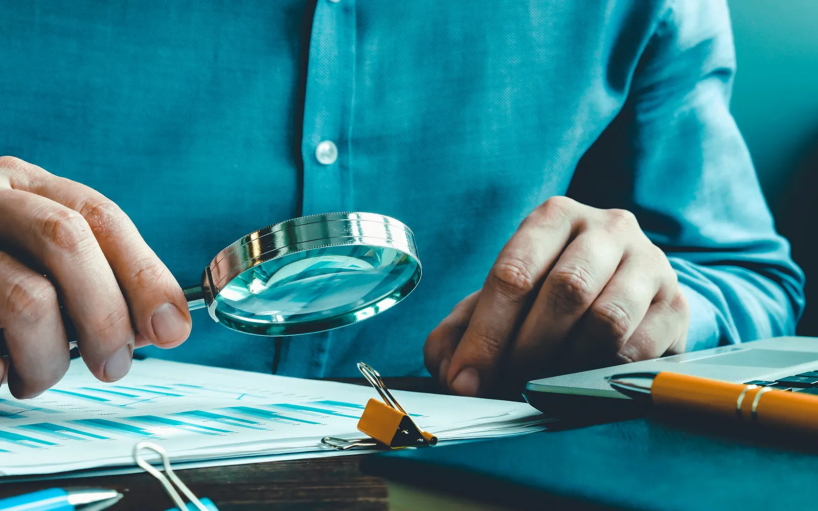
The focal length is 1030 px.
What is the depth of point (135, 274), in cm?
35.3
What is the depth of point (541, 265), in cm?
40.2
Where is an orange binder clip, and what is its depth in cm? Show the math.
Position in the image: (384, 421)
Endpoints: (363, 411), (433, 445)
Size in the image = sqrt((433 - 363)^2 + (445 - 411)^2) = 78 px
Actual size: about 2.4 cm
Distance = focal length * actual size / size in the image = 1030 * 2.4 / 78 = 31.7 cm
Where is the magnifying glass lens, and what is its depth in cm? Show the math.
Position in the image: (316, 288)
Endpoints: (216, 310), (417, 269)
Size in the image = sqrt((417 - 216)^2 + (310 - 269)^2) = 205 px
Actual size: about 7.4 cm
Distance = focal length * actual size / size in the image = 1030 * 7.4 / 205 = 37.2 cm
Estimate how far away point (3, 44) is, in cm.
51.4
